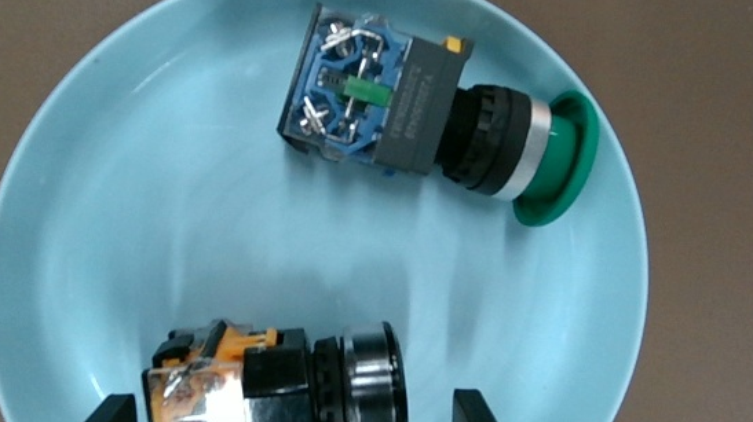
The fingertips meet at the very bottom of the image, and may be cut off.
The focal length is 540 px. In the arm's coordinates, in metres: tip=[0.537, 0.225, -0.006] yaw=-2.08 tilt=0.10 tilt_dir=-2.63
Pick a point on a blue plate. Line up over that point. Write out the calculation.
Blue plate: pixel (95, 211)
Going straight down, the gripper lands at: (298, 402)
Offset right in the picture ≈ -0.056 m
Offset up in the picture ≈ 0.061 m
Picture right, in the arm's axes = (cos(yaw), sin(yaw)) = (cos(-2.08), sin(-2.08)) = (-0.487, -0.873)
Picture up, in the arm's axes = (-sin(yaw), cos(yaw)) = (0.873, -0.487)
Move = offset right × picture right + offset up × picture up = -0.056 × (-0.487, -0.873) + 0.061 × (0.873, -0.487) = (0.081, 0.019) m
New position = tip + move = (0.537, 0.225) + (0.081, 0.019) = (0.618, 0.244) m
Length of the move = √(0.081² + 0.019²) = 0.083 m
Lined up already (within 0.02 m)? 0.083 ≥ 0.02, so no
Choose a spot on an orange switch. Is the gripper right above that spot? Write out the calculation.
Orange switch: pixel (266, 406)
Going straight down, the gripper lands at: (298, 402)
Offset right in the picture ≈ -0.008 m
Offset up in the picture ≈ 0.016 m
Picture right, in the arm's axes = (cos(yaw), sin(yaw)) = (cos(-2.08), sin(-2.08)) = (-0.487, -0.873)
Picture up, in the arm's axes = (-sin(yaw), cos(yaw)) = (0.873, -0.487)
Move = offset right × picture right + offset up × picture up = -0.008 × (-0.487, -0.873) + 0.016 × (0.873, -0.487) = (0.018, -0.001) m
New position = tip + move = (0.537, 0.225) + (0.018, -0.001) = (0.555, 0.224) m
Length of the move = √(0.018² + (-0.001)²) = 0.018 m
Lined up (within 0.02 m)? 0.018 < 0.02, so yes
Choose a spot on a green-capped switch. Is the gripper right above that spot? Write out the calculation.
Green-capped switch: pixel (417, 118)
Going straight down, the gripper lands at: (298, 402)
Offset right in the picture ≈ 0.031 m
Offset up in the picture ≈ 0.086 m
Picture right, in the arm's axes = (cos(yaw), sin(yaw)) = (cos(-2.08), sin(-2.08)) = (-0.487, -0.873)
Picture up, in the arm's axes = (-sin(yaw), cos(yaw)) = (0.873, -0.487)
Move = offset right × picture right + offset up × picture up = 0.031 × (-0.487, -0.873) + 0.086 × (0.873, -0.487) = (0.060, -0.069) m
New position = tip + move = (0.537, 0.225) + (0.060, -0.069) = (0.597, 0.156) m
Length of the move = √(0.060² + (-0.069)²) = 0.091 m
Lined up (within 0.02 m)? 0.091 ≥ 0.02, so no
